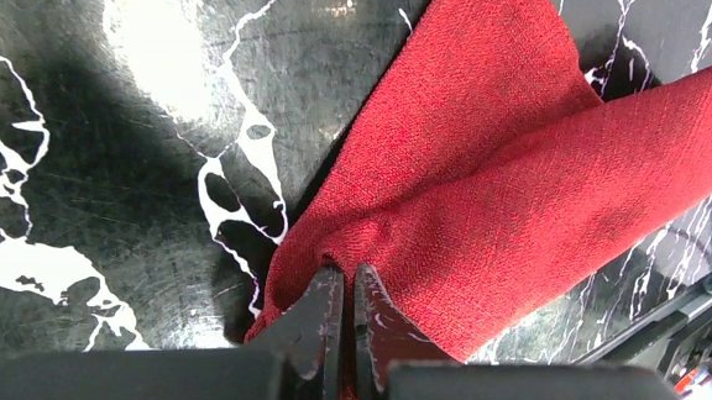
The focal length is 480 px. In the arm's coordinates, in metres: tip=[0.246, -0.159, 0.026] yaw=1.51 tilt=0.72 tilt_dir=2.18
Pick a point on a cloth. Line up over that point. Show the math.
Cloth: pixel (487, 182)
Spot straight below the gripper: (352, 274)
Gap right in the picture ≈ 0.059 m
Gap up in the picture ≈ 0.018 m
Picture right, in the arm's axes = (cos(yaw), sin(yaw)) = (cos(1.51), sin(1.51)) = (0.061, 0.998)
Picture up, in the arm's axes = (-sin(yaw), cos(yaw)) = (-0.998, 0.061)
Move = gap right · picture right + gap up · picture up = 0.059 · (0.061, 0.998) + 0.018 · (-0.998, 0.061) = (-0.014, 0.060) m
New position = tip + move = (0.246, -0.159) + (-0.014, 0.060) = (0.232, -0.099) m
Distance to move = √((-0.014)² + 0.060²) = 0.062 m
Already lined up (within 0.02 m)? 0.062 ≥ 0.02, so no
